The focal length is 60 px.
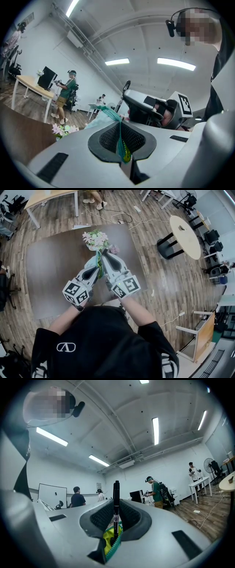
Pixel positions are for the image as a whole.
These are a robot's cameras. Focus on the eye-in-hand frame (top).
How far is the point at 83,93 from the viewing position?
298.1cm

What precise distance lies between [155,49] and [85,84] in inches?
152.92

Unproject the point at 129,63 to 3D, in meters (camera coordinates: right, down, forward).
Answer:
(0.606, -1.743, 2.981)

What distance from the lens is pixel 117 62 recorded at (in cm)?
211.1

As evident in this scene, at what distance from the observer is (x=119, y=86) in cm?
579.3

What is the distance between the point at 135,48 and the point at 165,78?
2.422 metres

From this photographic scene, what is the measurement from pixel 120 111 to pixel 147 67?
14.315 ft

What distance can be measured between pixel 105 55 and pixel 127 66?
5.115 feet

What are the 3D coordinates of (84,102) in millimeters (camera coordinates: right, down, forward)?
(-2184, 569, 3148)

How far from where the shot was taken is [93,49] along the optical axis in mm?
2123

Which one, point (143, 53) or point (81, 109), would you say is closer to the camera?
point (143, 53)

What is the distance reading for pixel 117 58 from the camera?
115.43 inches

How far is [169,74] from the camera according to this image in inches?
91.84

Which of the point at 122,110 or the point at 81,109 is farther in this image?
the point at 122,110

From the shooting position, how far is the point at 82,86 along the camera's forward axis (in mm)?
2840

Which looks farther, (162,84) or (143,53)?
(162,84)

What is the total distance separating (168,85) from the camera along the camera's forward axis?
10.037ft

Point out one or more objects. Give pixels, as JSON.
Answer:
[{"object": "pen", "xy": [127, 86]}, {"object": "teal fabric", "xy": [119, 141]}]
